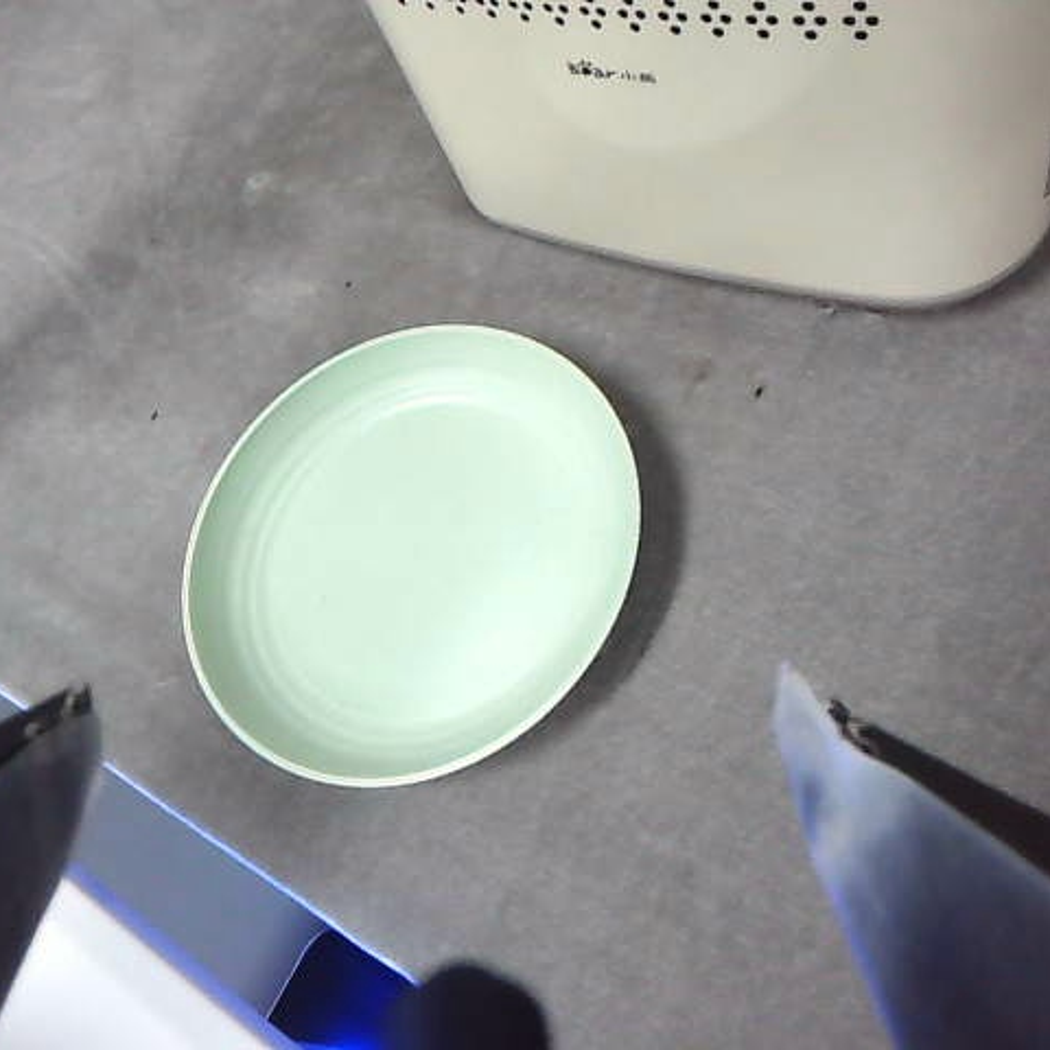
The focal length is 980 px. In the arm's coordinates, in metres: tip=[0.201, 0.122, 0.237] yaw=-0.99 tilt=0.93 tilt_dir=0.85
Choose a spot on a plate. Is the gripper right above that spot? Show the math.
Plate: pixel (414, 550)
Going straight down, the gripper lands at: (675, 933)
Error right in the image ~ -0.089 m
Error up in the image ~ 0.148 m
Image right, in the arm's axes = (cos(yaw), sin(yaw)) = (cos(-0.99), sin(-0.99)) = (0.549, -0.836)
Image up, in the arm's axes = (-sin(yaw), cos(yaw)) = (0.836, 0.549)
Move = error right * image right + error up * image up = -0.089 * (0.549, -0.836) + 0.148 * (0.836, 0.549) = (0.075, 0.156) m
Target = tip + move = (0.201, 0.122) + (0.075, 0.156) = (0.276, 0.278) m
Distance to move = sqrt(0.075**2 + 0.156**2) = 0.173 m
Lined up (within 0.02 m)? 0.173 >= 0.02, so no
